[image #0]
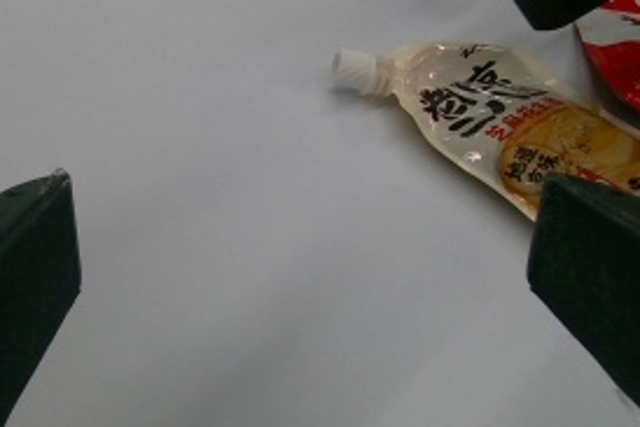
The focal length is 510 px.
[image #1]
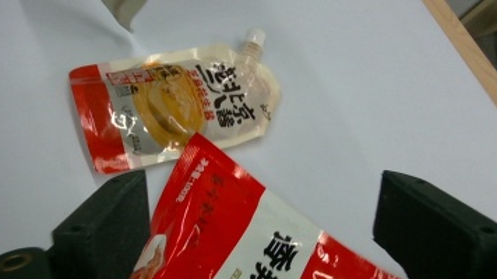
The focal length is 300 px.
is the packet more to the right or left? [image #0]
Right.
